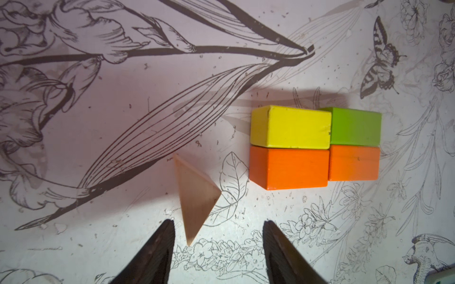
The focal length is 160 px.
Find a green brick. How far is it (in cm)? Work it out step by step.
Location: (356, 125)
Edges: (349, 144), (351, 109)
Size in the image = √((351 - 349)² + (144 - 109)²) = 35 px
Physical size ≈ 2.9 cm
Distance from the camera = focal length · physical size / size in the image = 160 · 2.9 / 35 = 13.3 cm
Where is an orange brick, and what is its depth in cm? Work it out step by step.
Location: (282, 169)
Edges: (249, 167), (328, 171)
Size in the image = √((328 - 249)² + (171 - 167)²) = 79 px
Physical size ≈ 6.6 cm
Distance from the camera = focal length · physical size / size in the image = 160 · 6.6 / 79 = 13.4 cm
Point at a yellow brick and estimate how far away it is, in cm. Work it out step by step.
Location: (283, 127)
Edges: (251, 125), (330, 129)
Size in the image = √((330 - 251)² + (129 - 125)²) = 79 px
Physical size ≈ 6.6 cm
Distance from the camera = focal length · physical size / size in the image = 160 · 6.6 / 79 = 13.4 cm
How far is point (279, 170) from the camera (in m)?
0.122
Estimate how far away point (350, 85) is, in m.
0.178
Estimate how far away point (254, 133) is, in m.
0.138
